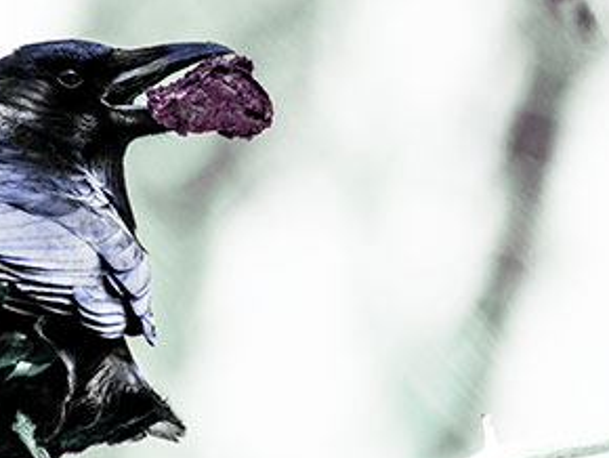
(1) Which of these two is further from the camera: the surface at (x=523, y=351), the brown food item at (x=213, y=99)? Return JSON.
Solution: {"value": "surface at (x=523, y=351)"}
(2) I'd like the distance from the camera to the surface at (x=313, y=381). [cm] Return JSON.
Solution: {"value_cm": 90.9}
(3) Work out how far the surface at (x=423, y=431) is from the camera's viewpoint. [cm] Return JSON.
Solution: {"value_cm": 89.7}
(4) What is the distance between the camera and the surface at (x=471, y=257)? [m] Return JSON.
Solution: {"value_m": 0.908}
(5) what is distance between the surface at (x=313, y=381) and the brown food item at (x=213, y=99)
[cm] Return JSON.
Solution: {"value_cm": 16.9}
